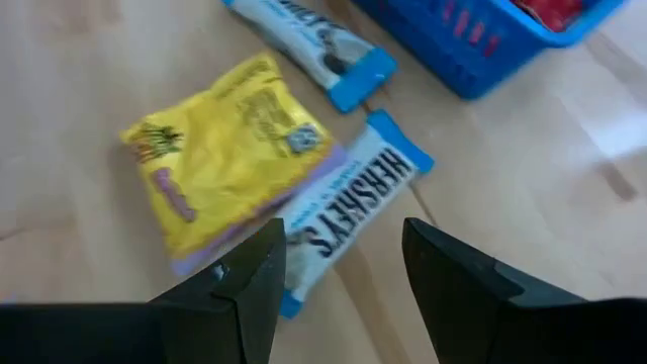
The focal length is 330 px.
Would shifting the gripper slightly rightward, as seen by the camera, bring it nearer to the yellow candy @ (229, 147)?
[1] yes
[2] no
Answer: 2
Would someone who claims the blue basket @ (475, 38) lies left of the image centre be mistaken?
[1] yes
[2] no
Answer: 1
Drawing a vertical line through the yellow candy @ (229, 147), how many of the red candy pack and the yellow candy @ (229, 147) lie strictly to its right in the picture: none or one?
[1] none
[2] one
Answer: 2
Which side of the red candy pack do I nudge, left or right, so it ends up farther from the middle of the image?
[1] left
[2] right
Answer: 1
